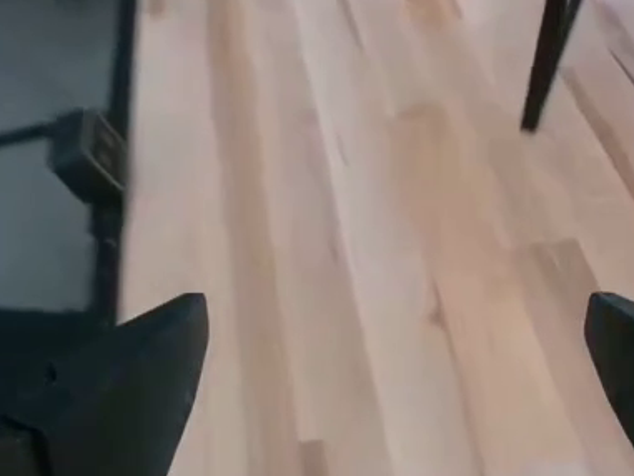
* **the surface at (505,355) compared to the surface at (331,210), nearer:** the surface at (505,355)
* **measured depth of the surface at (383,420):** 277 millimeters
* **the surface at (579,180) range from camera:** 326 millimeters
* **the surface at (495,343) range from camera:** 285 millimeters
